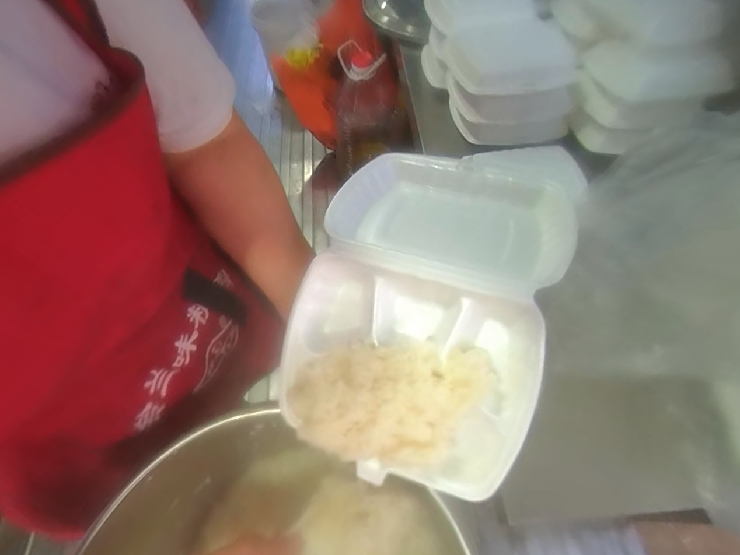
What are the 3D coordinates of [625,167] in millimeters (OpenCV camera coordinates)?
(351, -151, 528)

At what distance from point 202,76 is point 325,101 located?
1342 mm

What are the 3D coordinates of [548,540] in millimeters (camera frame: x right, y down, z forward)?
(488, 717, 1048)

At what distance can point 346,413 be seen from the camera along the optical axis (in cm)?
30.8

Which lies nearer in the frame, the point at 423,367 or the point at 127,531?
the point at 423,367

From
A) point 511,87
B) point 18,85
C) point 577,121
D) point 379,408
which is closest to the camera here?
point 18,85

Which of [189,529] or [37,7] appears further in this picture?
[189,529]

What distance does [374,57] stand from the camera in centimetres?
134.6

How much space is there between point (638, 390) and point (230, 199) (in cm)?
54.8

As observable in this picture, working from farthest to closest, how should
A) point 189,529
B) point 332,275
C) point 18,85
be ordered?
point 189,529 → point 332,275 → point 18,85

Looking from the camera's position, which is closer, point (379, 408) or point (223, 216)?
point (379, 408)

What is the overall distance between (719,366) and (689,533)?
1353 millimetres

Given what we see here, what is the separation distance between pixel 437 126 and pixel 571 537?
113.0cm

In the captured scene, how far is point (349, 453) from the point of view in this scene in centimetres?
31.1

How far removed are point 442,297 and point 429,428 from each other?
0.10 metres

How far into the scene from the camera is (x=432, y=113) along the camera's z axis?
2.905ft

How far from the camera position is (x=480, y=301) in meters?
0.31

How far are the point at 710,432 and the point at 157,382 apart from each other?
60.9cm

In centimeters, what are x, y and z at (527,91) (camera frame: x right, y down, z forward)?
(26.1, -30.9, 63.7)

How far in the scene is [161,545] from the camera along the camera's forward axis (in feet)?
1.46

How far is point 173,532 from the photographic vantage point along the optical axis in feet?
1.50

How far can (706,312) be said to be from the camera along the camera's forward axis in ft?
1.30

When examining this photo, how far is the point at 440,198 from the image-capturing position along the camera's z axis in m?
0.44
